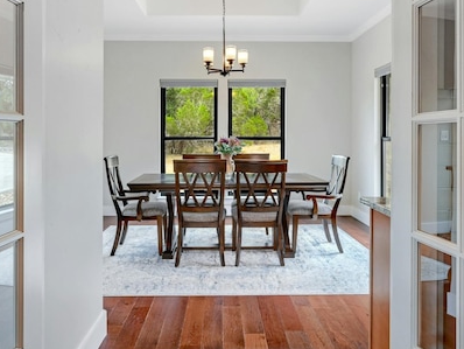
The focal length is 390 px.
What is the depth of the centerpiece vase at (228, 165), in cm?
468.6
